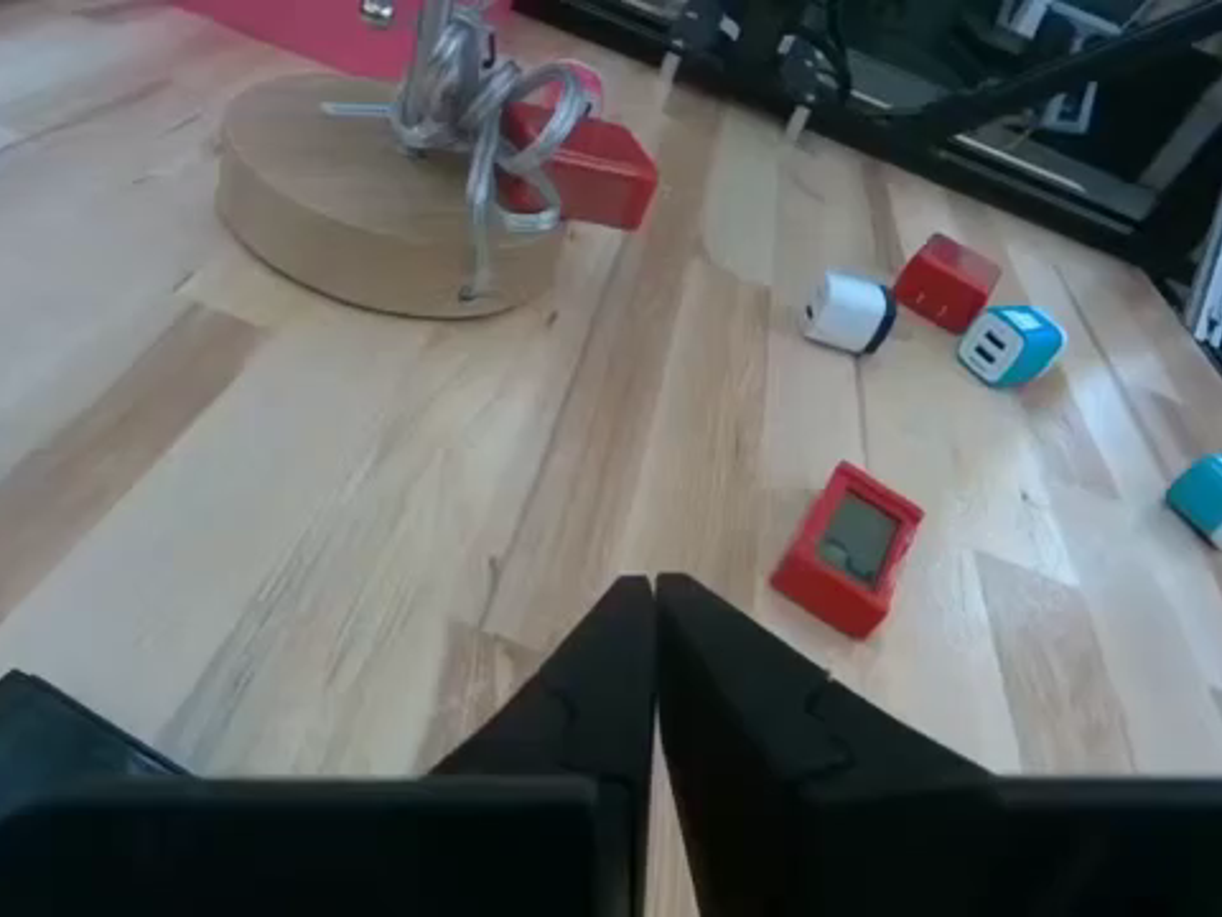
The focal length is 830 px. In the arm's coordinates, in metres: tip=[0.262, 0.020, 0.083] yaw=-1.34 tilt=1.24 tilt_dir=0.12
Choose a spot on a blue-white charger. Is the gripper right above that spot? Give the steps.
Blue-white charger: pixel (1014, 342)
Going straight down, the gripper lands at: (493, 912)
Error right in the picture ≈ 0.232 m
Error up in the picture ≈ 0.283 m
Picture right, in the arm's axes = (cos(yaw), sin(yaw)) = (cos(-1.34), sin(-1.34)) = (0.229, -0.973)
Picture up, in the arm's axes = (-sin(yaw), cos(yaw)) = (0.973, 0.229)
Move = error right · picture right + error up · picture up = 0.232 · (0.229, -0.973) + 0.283 · (0.973, 0.229) = (0.328, -0.161) m
New position = tip + move = (0.262, 0.020) + (0.328, -0.161) = (0.590, -0.141) m
Length of the move = √(0.328² + (-0.161)²) = 0.365 m
Lined up (within 0.02 m)? 0.365 ≥ 0.02, so no
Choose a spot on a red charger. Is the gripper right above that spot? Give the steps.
Red charger: pixel (945, 284)
Going straight down, the gripper lands at: (493, 912)
Error right in the picture ≈ 0.215 m
Error up in the picture ≈ 0.340 m
Picture right, in the arm's axes = (cos(yaw), sin(yaw)) = (cos(-1.34), sin(-1.34)) = (0.229, -0.973)
Picture up, in the arm's axes = (-sin(yaw), cos(yaw)) = (0.973, 0.229)
Move = error right · picture right + error up · picture up = 0.215 · (0.229, -0.973) + 0.340 · (0.973, 0.229) = (0.380, -0.131) m
New position = tip + move = (0.262, 0.020) + (0.380, -0.131) = (0.642, -0.111) m
Length of the move = √(0.380² + (-0.131)²) = 0.402 m
Lined up (within 0.02 m)? 0.402 ≥ 0.02, so no
